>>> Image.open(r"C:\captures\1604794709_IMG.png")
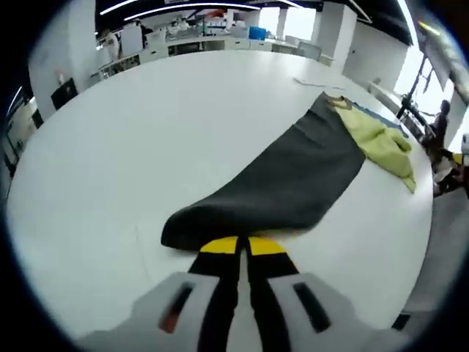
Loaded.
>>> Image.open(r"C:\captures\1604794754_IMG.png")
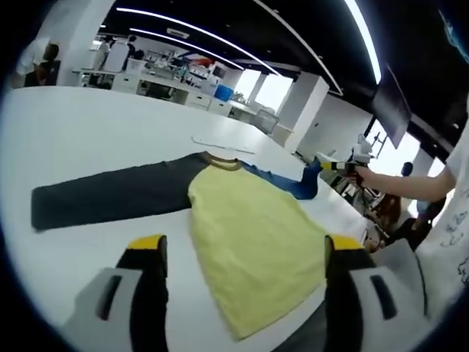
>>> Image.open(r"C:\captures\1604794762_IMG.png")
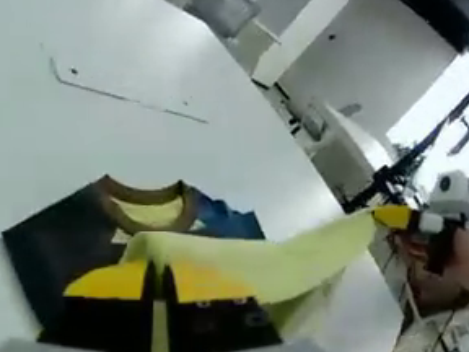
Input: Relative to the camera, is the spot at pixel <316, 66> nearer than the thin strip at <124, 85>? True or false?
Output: false
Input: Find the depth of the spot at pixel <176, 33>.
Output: approx. 86.5 centimetres
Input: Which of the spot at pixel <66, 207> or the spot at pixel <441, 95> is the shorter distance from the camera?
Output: the spot at pixel <66, 207>
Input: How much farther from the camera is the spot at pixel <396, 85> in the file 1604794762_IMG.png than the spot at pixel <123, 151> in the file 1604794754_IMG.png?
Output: 426.2 centimetres
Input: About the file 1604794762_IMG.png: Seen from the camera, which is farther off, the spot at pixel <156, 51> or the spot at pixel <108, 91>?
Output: the spot at pixel <156, 51>
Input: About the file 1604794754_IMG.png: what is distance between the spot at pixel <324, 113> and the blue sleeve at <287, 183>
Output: approx. 533.4 centimetres
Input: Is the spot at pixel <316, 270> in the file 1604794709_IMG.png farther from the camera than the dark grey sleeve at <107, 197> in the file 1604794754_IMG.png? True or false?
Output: false
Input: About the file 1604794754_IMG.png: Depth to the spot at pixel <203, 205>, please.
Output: approx. 29.3 centimetres
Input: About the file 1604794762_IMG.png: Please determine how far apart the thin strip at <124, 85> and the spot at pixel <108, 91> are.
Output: approx. 5.0 centimetres
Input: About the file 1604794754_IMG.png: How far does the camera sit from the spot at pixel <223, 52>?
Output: approx. 528.3 centimetres
